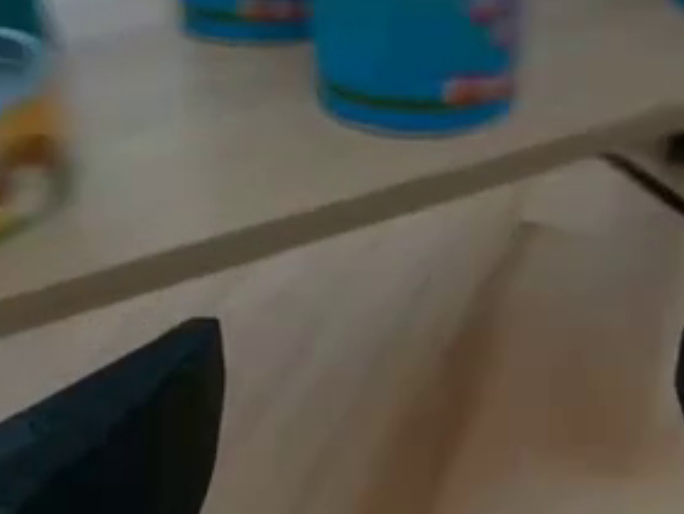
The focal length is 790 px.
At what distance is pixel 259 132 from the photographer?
23.8 centimetres

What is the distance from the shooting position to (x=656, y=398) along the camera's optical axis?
335 mm

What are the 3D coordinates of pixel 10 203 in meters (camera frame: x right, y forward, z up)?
(-0.081, 0.199, 0.013)

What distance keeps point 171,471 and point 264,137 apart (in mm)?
159

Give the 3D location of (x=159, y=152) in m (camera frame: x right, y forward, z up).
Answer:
(-0.053, 0.232, 0.031)

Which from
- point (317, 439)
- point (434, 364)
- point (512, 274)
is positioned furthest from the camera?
point (512, 274)

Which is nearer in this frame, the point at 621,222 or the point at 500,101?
the point at 500,101

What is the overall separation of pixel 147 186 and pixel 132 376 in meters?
0.138

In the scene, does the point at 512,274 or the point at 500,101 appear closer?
the point at 500,101

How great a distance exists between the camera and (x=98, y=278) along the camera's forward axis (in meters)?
0.192

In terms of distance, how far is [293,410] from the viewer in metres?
0.343

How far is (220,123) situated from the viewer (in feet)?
0.799

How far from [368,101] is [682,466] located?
0.199 meters

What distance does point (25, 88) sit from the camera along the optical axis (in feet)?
0.644

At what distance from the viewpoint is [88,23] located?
313 millimetres

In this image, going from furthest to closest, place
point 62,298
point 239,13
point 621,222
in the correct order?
point 621,222, point 239,13, point 62,298

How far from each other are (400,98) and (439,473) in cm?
16.1

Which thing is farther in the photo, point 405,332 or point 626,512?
point 405,332

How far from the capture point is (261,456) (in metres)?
0.325

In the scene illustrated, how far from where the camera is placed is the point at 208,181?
21.9cm

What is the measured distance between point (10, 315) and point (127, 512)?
4.83 inches

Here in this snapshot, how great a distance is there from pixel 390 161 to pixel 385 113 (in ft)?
0.050

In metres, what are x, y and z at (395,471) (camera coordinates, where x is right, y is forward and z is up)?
(0.022, 0.315, -0.085)
